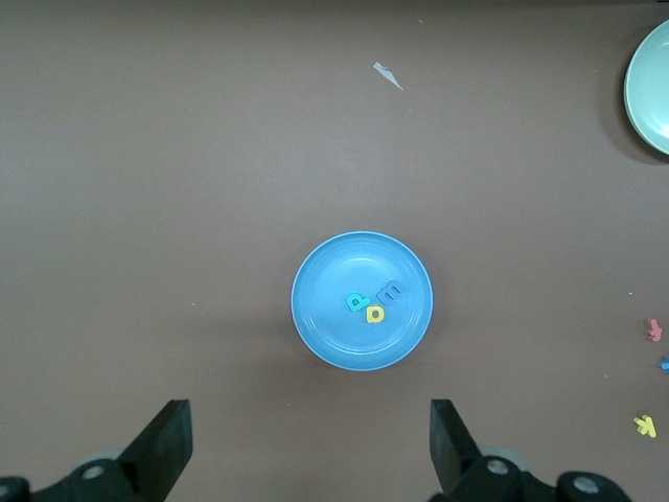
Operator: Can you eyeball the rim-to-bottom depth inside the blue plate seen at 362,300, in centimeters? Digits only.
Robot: 1.7
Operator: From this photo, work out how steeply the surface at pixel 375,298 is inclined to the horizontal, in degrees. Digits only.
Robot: 4
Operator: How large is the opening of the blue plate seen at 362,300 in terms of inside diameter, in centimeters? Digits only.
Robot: 18.4
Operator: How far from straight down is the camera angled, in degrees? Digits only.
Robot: 3
